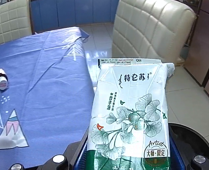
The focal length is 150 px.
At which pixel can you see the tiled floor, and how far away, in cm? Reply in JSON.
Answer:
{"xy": [204, 112], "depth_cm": 118.3}

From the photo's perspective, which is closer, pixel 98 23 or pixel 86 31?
pixel 86 31

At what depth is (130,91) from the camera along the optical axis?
10.9cm

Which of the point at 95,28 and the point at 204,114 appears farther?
the point at 95,28

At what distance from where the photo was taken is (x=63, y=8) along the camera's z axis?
2.786 meters

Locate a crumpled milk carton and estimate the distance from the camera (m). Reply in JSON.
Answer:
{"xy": [129, 130], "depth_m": 0.090}

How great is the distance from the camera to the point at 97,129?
0.094m

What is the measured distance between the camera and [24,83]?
376 mm

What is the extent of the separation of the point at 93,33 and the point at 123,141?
283.1 cm

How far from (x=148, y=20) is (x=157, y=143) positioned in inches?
14.70

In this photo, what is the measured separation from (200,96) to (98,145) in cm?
161.6

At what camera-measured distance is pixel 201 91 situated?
140.8 centimetres

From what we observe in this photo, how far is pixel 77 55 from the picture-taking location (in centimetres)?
47.4

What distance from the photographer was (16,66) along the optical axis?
45.0 centimetres

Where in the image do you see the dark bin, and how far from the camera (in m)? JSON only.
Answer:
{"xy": [200, 140], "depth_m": 0.300}

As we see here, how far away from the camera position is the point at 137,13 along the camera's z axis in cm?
44.1

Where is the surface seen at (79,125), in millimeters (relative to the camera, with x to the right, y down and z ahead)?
(-49, 74, 274)

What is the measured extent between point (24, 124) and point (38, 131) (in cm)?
4.2

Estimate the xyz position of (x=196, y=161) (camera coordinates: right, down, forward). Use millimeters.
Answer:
(47, 40, 61)

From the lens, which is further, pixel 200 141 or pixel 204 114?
pixel 204 114
